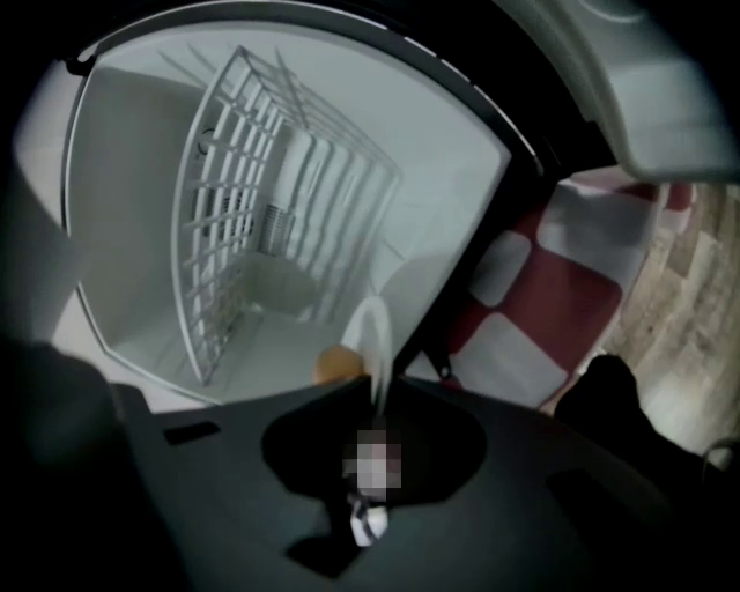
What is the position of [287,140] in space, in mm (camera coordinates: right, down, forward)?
(-131, -230, 198)

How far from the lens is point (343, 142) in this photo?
206 millimetres

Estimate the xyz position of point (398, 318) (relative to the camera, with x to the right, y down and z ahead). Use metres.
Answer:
(0.025, 0.027, 0.176)

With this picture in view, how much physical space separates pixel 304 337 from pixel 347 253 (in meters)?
0.19

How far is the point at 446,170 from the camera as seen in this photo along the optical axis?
0.15 m

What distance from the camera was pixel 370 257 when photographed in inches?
11.95

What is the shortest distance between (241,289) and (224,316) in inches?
2.68

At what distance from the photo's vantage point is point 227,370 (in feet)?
0.65

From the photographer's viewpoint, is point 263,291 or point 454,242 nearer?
point 454,242

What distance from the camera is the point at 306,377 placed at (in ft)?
0.86

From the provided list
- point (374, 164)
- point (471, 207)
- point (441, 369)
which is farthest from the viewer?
point (374, 164)

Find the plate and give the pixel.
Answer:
(377, 330)

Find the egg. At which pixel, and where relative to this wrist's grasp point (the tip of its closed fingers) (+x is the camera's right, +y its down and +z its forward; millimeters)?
[335, 363], offset (-25, 8, 34)

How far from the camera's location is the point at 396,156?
0.19 meters

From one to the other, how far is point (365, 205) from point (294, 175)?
127 millimetres

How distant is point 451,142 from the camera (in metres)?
0.11

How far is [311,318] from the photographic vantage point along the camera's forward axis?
0.37 m

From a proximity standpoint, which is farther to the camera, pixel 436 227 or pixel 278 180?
pixel 278 180

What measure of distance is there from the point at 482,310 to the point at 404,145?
0.19 meters
